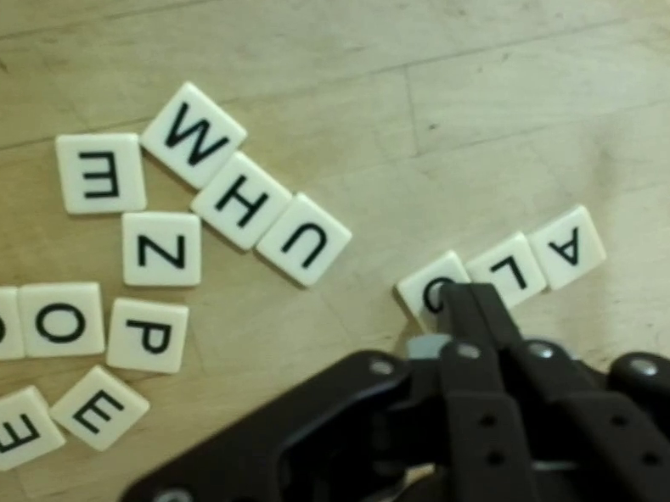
Q1. what is distance of the spot at pixel (446, 212) to the camera
A1. 6.7 inches.

Q2. I'd like the distance from the camera to the spot at pixel (418, 93).
A2. 6.3 inches.

Q3. Work out how far the spot at pixel (418, 500) is from the camera's viewpoint.
A3. 3.5 inches.

Q4. Find which of the spot at pixel (510, 474) and the spot at pixel (80, 31) lies farther from the camera.
A4. The spot at pixel (80, 31).

Q5. Please determine how far apart the spot at pixel (80, 31) and the spot at pixel (446, 212) are.
A5. 3.9 inches.

Q6. How much distance separates the camera from the spot at pixel (38, 275)?
A6. 6.2 inches.

Q7. Find out if the spot at pixel (109, 365) is farther than 4 inches from the camera
A7. Yes.

Q8. Quick check: how far is the spot at pixel (418, 93) from the spot at pixel (510, 474)?
A8. 4.1 inches.

